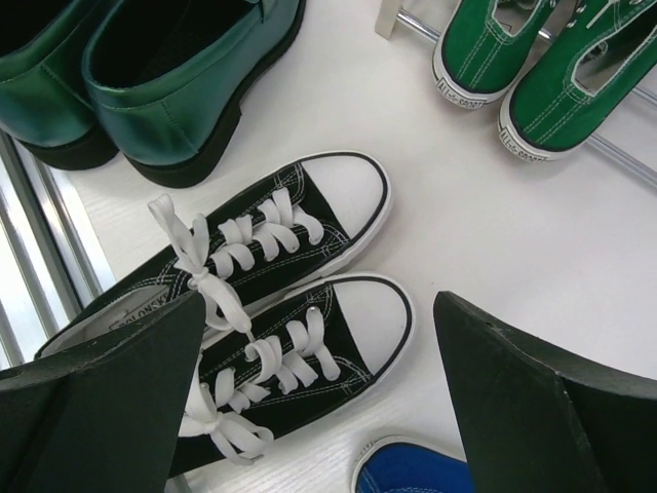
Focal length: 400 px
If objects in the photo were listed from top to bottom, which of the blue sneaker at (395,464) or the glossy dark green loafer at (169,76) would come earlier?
the glossy dark green loafer

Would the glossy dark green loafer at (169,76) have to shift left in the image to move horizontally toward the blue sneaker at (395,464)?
no

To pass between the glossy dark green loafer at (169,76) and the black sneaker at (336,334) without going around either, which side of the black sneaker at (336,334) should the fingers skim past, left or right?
left

